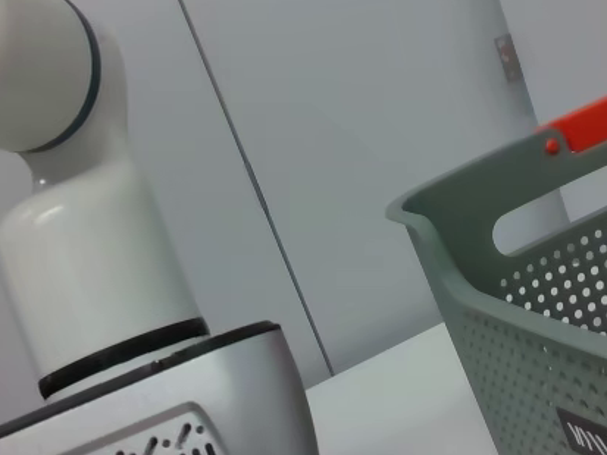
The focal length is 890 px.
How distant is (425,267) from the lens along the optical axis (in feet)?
1.52

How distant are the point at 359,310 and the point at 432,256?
40.2 centimetres

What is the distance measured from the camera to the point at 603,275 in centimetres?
54.5

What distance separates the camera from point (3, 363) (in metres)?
0.75

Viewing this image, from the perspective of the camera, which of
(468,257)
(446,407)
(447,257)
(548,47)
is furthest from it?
(548,47)

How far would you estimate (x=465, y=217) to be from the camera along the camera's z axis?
510mm

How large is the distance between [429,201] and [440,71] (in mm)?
333

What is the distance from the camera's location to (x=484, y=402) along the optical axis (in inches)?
18.73

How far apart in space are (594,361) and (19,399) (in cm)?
56.0

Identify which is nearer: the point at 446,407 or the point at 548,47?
the point at 446,407

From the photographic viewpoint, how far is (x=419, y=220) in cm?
43.5

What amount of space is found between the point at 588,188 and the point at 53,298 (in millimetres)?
649

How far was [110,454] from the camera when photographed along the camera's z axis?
253mm

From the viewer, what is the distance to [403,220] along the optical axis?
1.462ft

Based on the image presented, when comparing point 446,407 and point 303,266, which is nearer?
point 446,407

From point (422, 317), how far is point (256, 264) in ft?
0.56

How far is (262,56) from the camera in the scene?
2.501 feet

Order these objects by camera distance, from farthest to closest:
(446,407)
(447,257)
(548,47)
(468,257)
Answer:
(548,47), (446,407), (468,257), (447,257)

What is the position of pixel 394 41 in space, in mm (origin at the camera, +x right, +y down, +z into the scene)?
(80, -164, 788)

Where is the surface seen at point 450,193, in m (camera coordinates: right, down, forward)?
(0.083, -0.020, 0.504)

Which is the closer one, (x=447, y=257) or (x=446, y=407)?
(x=447, y=257)

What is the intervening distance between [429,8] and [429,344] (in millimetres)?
297

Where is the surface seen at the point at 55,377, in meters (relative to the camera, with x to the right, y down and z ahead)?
(-0.083, 0.051, 0.299)
